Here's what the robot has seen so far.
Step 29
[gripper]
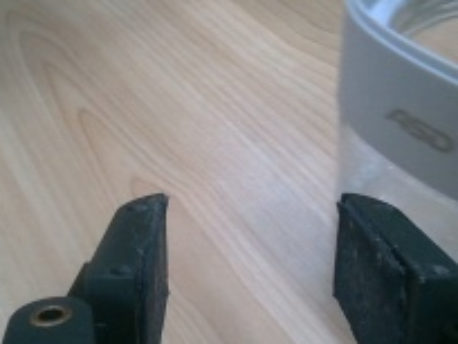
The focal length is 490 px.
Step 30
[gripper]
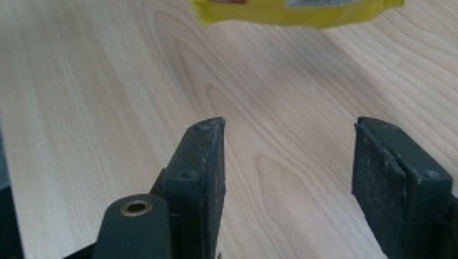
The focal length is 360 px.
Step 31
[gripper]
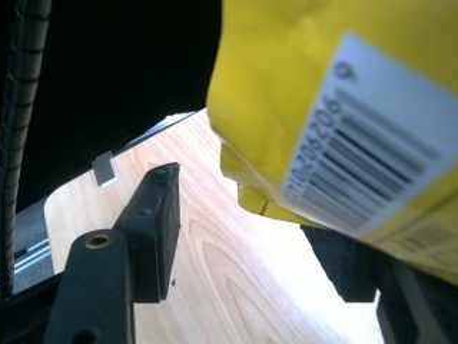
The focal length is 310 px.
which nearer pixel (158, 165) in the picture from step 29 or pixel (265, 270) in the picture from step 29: pixel (265, 270) in the picture from step 29
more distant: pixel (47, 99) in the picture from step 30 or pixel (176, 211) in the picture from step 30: pixel (47, 99) in the picture from step 30
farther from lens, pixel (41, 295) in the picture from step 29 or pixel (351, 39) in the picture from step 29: pixel (41, 295) in the picture from step 29
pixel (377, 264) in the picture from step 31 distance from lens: 7.3 cm
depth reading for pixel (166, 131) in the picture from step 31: 37.9 cm
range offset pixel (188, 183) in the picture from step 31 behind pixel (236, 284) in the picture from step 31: 8.2 cm
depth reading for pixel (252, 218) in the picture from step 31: 26.7 cm
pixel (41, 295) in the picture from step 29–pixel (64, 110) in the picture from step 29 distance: 10.5 cm
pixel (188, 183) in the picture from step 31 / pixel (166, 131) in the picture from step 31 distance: 9.7 cm
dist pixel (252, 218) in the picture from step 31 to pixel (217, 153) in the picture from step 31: 9.3 cm
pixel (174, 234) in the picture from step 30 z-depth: 7.1 cm
